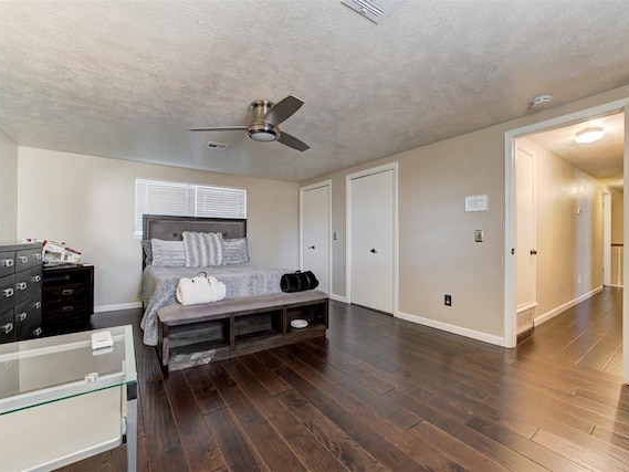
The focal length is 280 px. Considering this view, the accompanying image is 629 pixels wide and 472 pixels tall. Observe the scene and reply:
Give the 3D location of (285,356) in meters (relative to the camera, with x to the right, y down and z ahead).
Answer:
(-0.28, 1.12, 2.57)

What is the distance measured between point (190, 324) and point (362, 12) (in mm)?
2623

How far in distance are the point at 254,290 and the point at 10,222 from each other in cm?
319

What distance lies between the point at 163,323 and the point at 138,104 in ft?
6.27

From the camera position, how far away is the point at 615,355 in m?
2.68

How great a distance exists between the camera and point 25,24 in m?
1.47

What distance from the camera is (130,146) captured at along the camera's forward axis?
3.48m

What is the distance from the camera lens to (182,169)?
15.0 feet

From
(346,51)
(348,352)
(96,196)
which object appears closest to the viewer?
(346,51)

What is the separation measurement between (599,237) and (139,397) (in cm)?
808

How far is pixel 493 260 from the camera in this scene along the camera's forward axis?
2968 mm

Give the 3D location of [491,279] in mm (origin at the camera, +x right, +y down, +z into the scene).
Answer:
(1859, 456, 2991)

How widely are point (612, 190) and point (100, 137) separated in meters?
10.1

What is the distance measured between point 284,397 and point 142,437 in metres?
0.85

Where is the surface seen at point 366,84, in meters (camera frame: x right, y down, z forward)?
(0.39, -1.16, 2.13)

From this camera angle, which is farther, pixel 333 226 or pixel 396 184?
pixel 333 226

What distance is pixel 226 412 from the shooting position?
1.71 m

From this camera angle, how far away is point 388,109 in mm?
2574

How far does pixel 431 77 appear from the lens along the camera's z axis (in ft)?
6.73

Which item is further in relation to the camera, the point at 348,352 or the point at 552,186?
the point at 552,186

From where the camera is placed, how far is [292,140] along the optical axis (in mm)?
2603

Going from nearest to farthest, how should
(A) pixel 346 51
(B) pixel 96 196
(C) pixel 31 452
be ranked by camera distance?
1. (C) pixel 31 452
2. (A) pixel 346 51
3. (B) pixel 96 196

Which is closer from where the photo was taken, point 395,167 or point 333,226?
point 395,167
